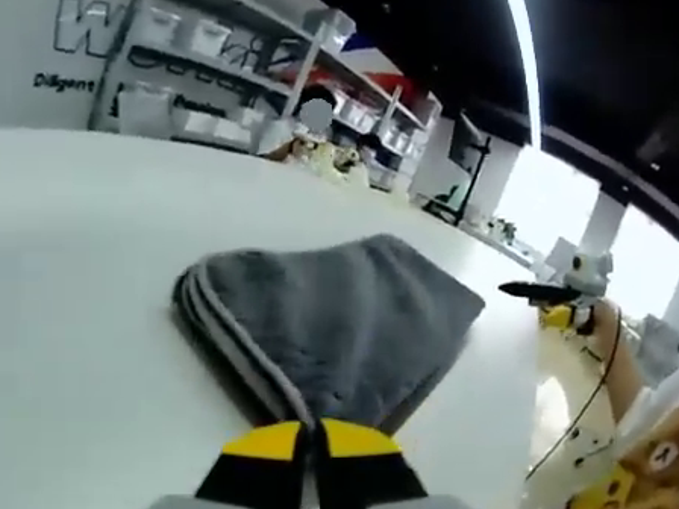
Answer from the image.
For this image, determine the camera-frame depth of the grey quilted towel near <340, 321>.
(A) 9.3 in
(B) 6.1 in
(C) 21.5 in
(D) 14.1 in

A

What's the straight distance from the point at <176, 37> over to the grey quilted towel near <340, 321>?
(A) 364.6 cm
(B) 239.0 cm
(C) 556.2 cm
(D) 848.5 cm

B

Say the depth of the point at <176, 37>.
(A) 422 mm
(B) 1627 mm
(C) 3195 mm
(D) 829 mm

B

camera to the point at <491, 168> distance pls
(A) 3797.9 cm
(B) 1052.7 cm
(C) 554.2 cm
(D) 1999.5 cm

C

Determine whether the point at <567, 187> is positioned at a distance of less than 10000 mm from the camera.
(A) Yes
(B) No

A

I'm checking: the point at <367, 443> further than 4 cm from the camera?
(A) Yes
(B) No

A

